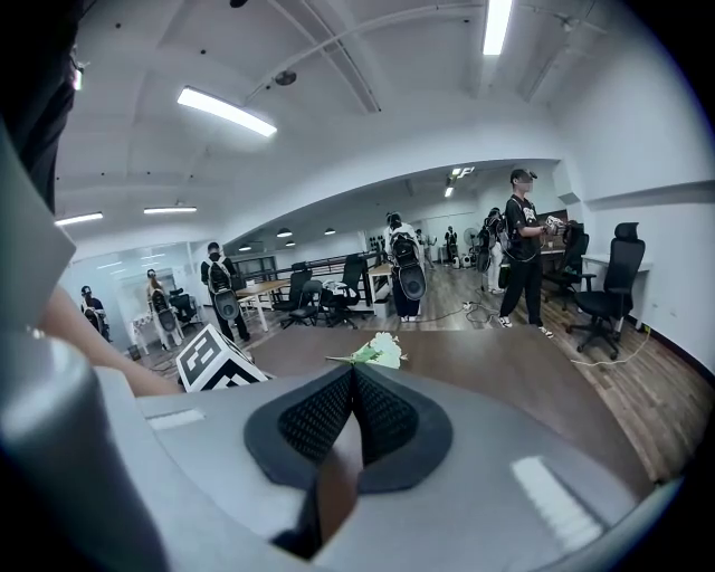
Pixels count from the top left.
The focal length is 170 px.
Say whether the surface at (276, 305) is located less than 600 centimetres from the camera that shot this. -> Yes
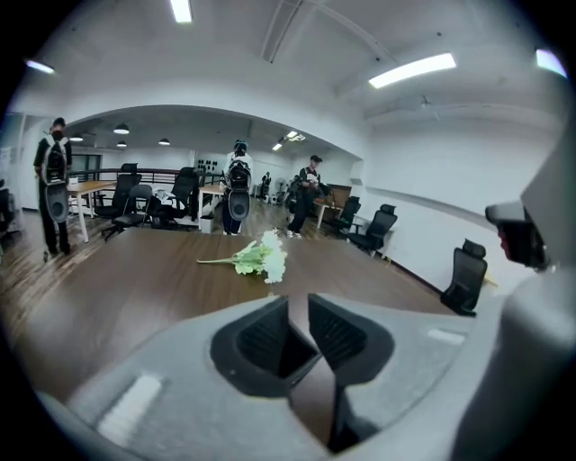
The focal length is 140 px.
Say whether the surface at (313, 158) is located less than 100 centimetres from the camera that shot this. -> No
